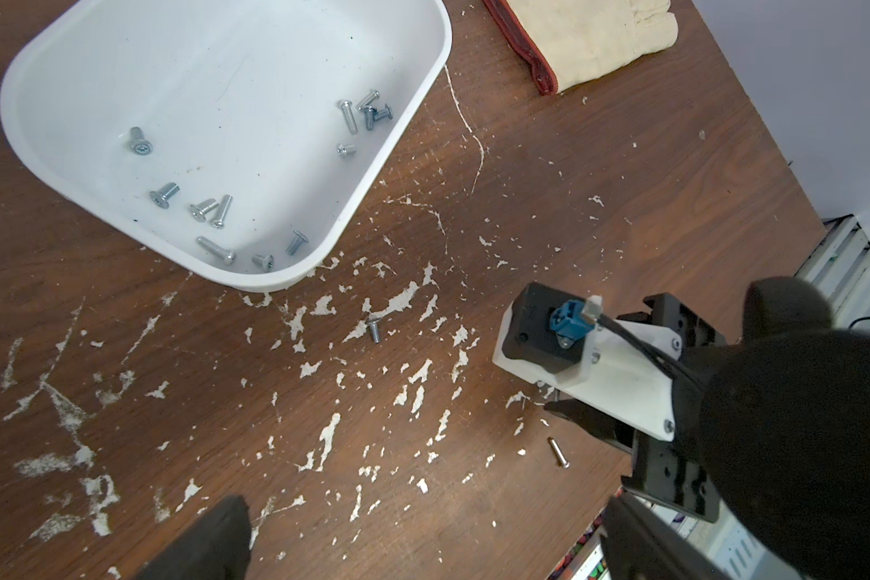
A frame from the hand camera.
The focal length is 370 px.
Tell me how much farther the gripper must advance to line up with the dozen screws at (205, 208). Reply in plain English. The forward offset of the dozen screws at (205, 208) from the gripper's fingertips along the tool axis is 17.9 cm.
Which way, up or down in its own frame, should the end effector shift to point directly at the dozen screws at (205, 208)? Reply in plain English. To aim directly at the dozen screws at (205, 208), the end effector must shift, in its own frame, up.
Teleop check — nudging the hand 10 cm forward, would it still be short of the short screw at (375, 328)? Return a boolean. true
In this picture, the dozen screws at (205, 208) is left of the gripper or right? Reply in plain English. To bring the tool in line with the dozen screws at (205, 208), nudge it left.
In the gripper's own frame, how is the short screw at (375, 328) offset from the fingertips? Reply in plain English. In the gripper frame, the offset from the fingertips to the short screw at (375, 328) is 3.3 cm to the left, 4.5 cm down and 16.4 cm forward.
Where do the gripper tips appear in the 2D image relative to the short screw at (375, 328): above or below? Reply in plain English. The gripper tips appear below the short screw at (375, 328) in the 2D image.
